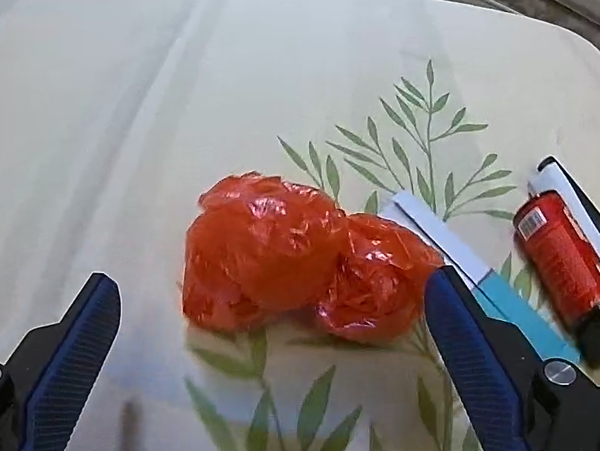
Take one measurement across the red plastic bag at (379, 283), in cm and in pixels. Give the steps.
True size ≈ 3.4 cm
Edge pixels: (360, 341), (400, 225)
Size in the image = sqrt((400 - 360)^2 + (341 - 225)^2) = 123 px
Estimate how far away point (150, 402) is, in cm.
11.6
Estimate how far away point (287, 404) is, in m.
0.120
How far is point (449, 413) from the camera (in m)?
0.119
